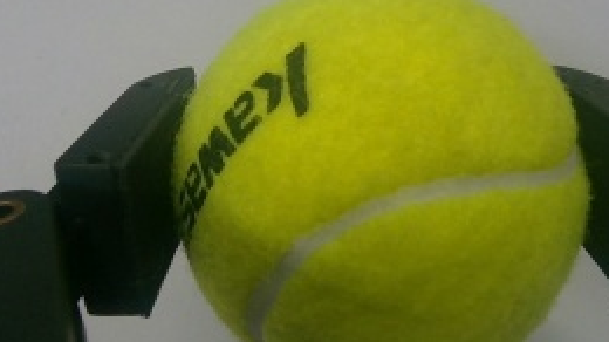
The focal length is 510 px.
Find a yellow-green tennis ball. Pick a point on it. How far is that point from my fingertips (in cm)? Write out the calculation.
Where the fingertips would meet: pixel (372, 141), depth ≈ 11.2 cm
Yellow-green tennis ball: pixel (382, 183), depth ≈ 6.1 cm
Forward = object depth - fingertip depth = 6.1 - 11.2 = -5.1 cm
Right of the fingertips ≈ -0.3 cm
Down from the fingertips ≈ 0.2 cm
Distance = sqrt(forward^2 + right^2 + down^2) = sqrt((-5.1)^2 + (-0.3)^2 + 0.2^2) = 5.1 cm
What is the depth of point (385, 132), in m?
0.06
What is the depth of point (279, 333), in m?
0.07
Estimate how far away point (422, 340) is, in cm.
6.7
